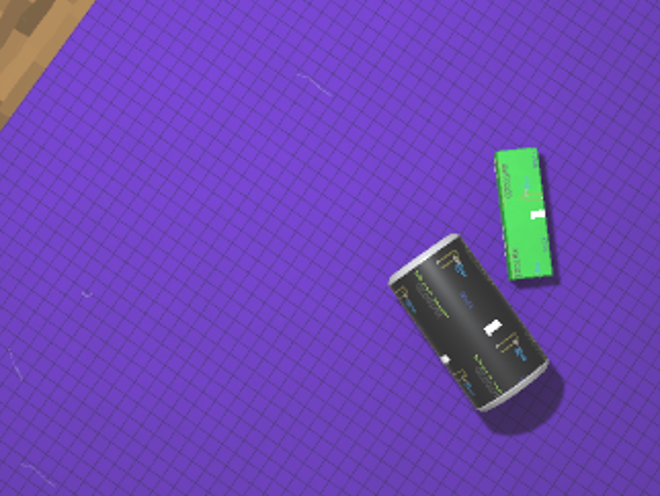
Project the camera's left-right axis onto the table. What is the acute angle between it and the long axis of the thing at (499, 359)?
55 deg
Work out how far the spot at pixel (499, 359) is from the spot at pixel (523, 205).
0.126 meters
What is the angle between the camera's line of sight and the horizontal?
86 deg
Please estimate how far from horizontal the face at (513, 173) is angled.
0 deg
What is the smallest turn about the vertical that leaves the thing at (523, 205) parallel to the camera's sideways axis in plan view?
84 deg
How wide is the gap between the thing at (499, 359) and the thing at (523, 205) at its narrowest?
0.015 meters
